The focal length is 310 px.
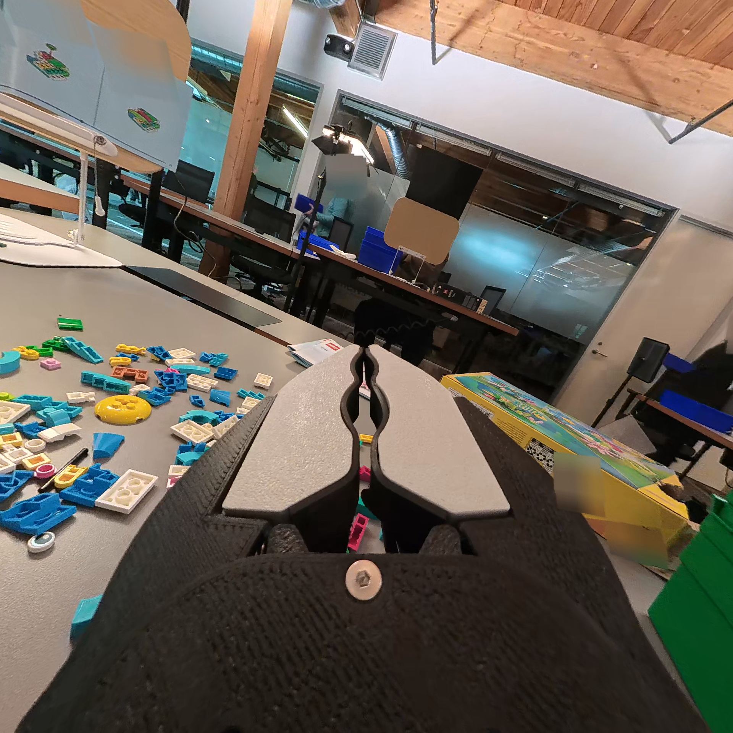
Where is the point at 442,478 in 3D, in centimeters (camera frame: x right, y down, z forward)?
(1.7, 2.5, 7.0)

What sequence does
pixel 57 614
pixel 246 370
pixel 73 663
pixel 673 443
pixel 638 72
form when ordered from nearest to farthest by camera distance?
pixel 73 663 < pixel 57 614 < pixel 246 370 < pixel 673 443 < pixel 638 72

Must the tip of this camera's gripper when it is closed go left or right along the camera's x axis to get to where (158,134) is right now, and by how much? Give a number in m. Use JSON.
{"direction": "left", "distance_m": 0.302}

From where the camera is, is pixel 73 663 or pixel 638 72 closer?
pixel 73 663

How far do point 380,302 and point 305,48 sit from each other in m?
3.568

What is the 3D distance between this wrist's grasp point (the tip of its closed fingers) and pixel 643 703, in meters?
0.122

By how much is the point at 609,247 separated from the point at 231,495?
431.1 cm

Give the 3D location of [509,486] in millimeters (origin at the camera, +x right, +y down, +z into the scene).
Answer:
(32, 27, 68)

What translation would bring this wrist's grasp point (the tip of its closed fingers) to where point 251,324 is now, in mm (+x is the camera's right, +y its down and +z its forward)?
(-183, -56, 342)

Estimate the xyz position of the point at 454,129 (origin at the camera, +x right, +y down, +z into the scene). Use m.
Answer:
(0.927, -2.507, 3.255)

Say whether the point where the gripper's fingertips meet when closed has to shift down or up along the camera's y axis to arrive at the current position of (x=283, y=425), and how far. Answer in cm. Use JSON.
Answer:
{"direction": "down", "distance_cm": 2.6}

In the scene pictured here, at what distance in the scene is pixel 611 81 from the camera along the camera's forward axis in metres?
2.827

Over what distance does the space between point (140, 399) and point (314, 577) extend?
24.1cm

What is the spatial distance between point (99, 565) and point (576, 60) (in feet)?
14.699

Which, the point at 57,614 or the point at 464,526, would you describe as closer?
the point at 464,526

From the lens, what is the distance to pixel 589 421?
3646 millimetres

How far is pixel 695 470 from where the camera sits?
3286mm

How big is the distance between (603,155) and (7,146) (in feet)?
16.128

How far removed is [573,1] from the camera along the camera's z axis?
102.78 inches

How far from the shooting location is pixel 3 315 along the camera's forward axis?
0.874 ft

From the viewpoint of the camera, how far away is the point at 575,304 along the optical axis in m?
3.440

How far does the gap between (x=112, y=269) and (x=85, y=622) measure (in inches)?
20.70

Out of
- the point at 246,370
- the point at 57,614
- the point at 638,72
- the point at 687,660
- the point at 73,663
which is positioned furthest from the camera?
the point at 638,72

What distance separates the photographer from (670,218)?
301.3 centimetres

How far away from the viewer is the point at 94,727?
36 millimetres

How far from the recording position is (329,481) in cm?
6.9

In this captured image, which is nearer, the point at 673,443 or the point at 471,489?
the point at 471,489
